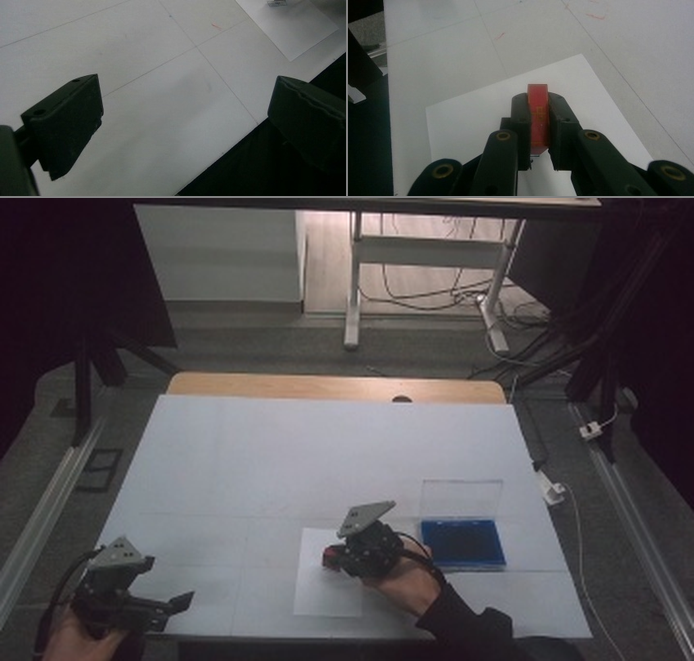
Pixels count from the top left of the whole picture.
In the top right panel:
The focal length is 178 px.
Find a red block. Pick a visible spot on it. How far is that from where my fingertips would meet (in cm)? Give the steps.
Where the fingertips would meet: pixel (534, 108), depth ≈ 11.2 cm
Red block: pixel (538, 117), depth ≈ 9.3 cm
Forward = object depth - fingertip depth = 9.3 - 11.2 = -1.9 cm
Right of the fingertips ≈ 0.0 cm
Down from the fingertips ≈ 0.4 cm
Distance = sqrt(forward^2 + right^2 + down^2) = sqrt((-1.9)^2 + 0.0^2 + 0.4^2) = 1.9 cm
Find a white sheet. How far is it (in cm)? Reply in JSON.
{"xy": [470, 118], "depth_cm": 14.6}
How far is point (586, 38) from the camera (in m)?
0.174
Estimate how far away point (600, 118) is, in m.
0.137
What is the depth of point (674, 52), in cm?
16.0
